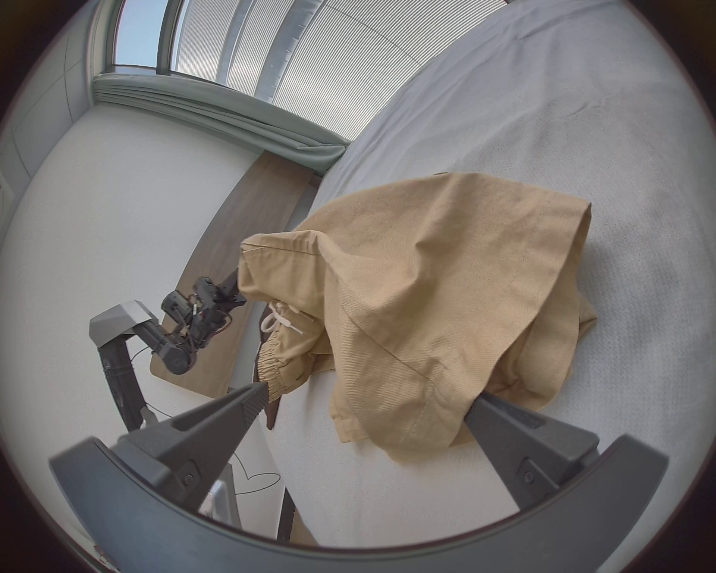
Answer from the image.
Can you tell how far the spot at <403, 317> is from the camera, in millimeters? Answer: 91
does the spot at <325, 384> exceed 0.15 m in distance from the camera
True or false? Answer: True.
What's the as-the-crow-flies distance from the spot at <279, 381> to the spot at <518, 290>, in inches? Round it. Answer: 11
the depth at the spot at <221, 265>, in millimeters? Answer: 839
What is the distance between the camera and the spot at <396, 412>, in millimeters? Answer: 76
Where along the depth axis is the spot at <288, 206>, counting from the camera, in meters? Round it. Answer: 1.11
